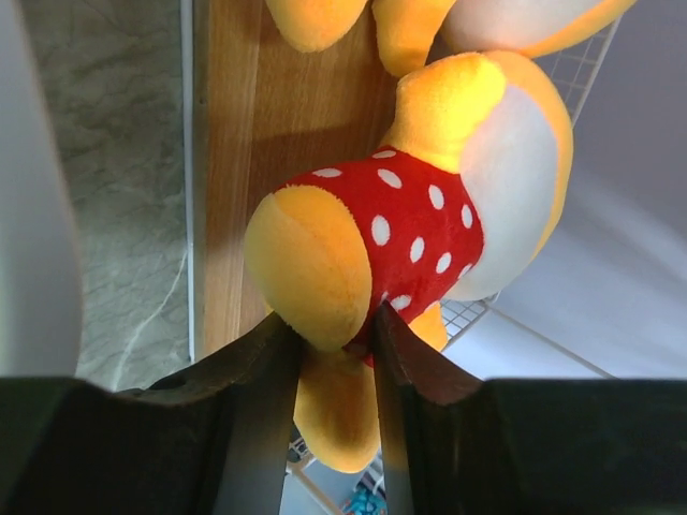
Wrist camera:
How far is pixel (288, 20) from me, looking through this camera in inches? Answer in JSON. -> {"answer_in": 4.3}
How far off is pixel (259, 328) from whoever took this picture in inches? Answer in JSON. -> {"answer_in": 4.3}
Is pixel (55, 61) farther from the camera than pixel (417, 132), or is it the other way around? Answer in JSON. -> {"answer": "pixel (417, 132)"}
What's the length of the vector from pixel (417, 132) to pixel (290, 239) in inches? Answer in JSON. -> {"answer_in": 2.9}
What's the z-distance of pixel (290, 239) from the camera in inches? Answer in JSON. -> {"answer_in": 4.4}
